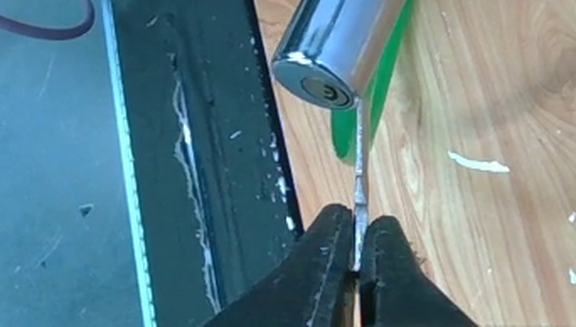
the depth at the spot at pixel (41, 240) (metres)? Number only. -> 0.561
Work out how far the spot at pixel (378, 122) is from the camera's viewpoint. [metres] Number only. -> 0.385
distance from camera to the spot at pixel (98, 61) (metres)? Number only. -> 0.553
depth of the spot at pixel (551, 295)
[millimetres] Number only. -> 315
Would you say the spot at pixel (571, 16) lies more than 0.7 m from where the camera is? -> no
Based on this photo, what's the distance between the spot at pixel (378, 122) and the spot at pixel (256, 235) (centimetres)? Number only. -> 10.3
